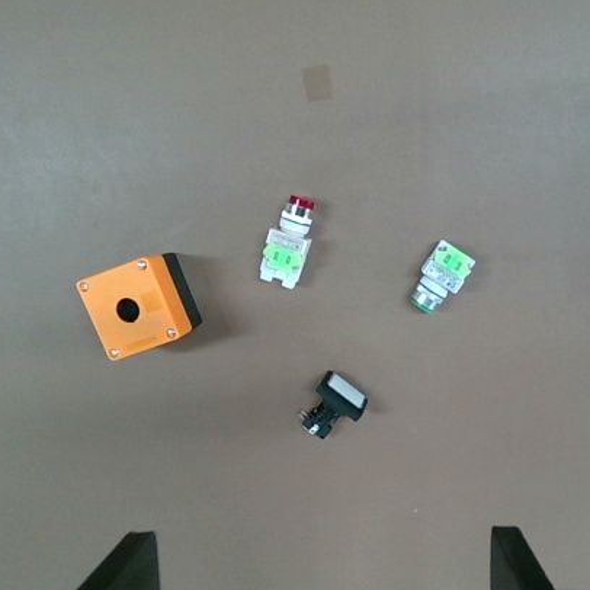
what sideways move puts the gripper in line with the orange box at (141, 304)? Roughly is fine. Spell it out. Left by seven inches.
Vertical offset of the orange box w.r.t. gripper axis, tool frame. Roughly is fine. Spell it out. Up by two inches.
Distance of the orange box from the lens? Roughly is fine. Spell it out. Twenty inches.
